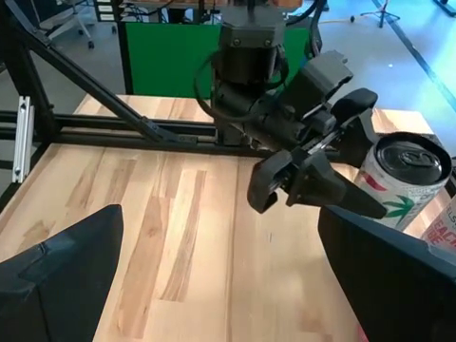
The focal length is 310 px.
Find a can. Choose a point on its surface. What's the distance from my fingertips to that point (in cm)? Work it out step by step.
Where the fingertips would meet: pixel (229, 220), depth: about 10.9 cm
Can: pixel (407, 166), depth: about 23.6 cm
Forward = object depth - fingertip depth = 23.6 - 10.9 = 12.7 cm
Right of the fingertips: about 15.0 cm
Down from the fingertips: about -1.9 cm
Distance = sqrt(forward^2 + right^2 + down^2) = sqrt(12.7^2 + 15.0^2 + (-1.9)^2) = 19.7 cm
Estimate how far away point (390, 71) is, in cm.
250.9
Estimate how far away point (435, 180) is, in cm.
22.7
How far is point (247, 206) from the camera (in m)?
0.50
